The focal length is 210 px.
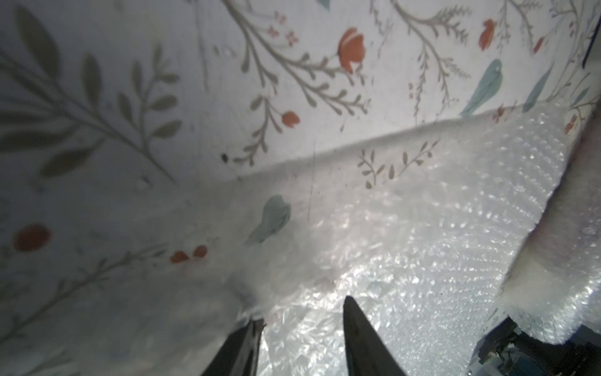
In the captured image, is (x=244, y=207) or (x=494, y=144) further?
(x=494, y=144)

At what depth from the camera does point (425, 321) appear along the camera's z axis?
19.0 centimetres

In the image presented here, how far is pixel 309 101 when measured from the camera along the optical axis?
0.233ft

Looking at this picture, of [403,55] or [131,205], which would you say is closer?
[131,205]

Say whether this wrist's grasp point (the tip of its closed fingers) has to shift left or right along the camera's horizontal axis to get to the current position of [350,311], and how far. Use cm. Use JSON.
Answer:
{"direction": "right", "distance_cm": 1.9}

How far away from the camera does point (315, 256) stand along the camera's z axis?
9.9 centimetres

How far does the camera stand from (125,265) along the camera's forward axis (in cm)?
6.4

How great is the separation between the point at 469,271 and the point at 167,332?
0.236m

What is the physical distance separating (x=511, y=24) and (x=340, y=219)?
0.121 m

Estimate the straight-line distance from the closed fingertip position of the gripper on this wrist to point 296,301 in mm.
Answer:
10

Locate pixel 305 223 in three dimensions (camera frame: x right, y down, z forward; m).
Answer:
(0.002, 0.014, 0.089)

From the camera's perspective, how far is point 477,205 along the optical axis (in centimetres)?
15.3

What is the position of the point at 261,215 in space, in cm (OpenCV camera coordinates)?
(-1.4, 1.0, 7.8)

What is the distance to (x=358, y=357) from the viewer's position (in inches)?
2.75

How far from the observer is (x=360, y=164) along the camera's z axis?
0.091 metres

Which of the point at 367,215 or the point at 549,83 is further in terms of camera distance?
the point at 549,83

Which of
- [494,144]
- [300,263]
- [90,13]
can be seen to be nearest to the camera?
[90,13]

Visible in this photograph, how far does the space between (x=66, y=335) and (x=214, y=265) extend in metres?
0.044

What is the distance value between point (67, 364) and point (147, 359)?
2.2 centimetres

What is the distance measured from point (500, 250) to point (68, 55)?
31.5 centimetres

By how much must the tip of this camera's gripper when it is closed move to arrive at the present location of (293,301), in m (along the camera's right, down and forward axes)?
(-0.004, 0.002, 0.008)

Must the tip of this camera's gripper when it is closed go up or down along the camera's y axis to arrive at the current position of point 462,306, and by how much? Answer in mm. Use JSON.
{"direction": "down", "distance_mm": 67}

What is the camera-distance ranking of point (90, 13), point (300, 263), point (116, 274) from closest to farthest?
point (90, 13)
point (116, 274)
point (300, 263)

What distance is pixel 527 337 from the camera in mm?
351

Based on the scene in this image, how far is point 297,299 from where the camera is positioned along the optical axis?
104 mm

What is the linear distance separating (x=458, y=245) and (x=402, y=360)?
0.122 meters

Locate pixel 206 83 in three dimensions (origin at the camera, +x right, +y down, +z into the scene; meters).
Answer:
(-0.025, -0.026, 0.057)
